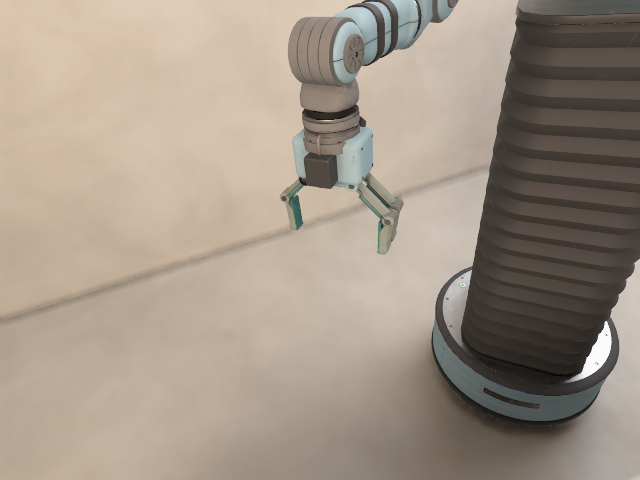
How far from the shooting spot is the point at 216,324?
5.324 feet

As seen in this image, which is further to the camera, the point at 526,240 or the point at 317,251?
the point at 317,251

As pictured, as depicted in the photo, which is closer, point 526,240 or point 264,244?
point 526,240

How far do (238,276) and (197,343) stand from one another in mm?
385

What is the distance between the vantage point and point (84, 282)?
5.996 ft

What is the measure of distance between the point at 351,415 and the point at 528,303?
2.178ft

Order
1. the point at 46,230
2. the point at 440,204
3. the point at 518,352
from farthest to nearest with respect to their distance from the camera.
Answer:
the point at 440,204
the point at 46,230
the point at 518,352

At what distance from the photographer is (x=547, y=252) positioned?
81.1 centimetres

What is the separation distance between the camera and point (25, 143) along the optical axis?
4.703 ft

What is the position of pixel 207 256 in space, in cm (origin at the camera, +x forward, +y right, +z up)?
(198.3, -57.1, -8.4)

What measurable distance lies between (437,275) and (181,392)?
1.12 m

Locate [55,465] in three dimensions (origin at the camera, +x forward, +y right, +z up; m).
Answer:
(1.240, -0.839, -0.716)

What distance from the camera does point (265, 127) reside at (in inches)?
67.74

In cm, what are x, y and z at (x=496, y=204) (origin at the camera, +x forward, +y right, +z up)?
(81.4, 36.8, 7.4)

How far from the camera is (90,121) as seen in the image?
1468 millimetres

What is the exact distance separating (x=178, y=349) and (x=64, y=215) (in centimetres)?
73.9

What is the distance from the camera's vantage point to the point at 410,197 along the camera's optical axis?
7.184ft

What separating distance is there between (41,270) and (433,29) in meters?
2.04

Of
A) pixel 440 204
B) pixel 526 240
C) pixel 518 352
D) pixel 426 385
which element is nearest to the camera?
pixel 526 240

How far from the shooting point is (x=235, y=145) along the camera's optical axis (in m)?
1.72

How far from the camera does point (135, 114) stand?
1509 mm

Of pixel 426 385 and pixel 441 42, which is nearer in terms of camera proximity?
pixel 426 385

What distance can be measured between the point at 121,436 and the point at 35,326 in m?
0.80
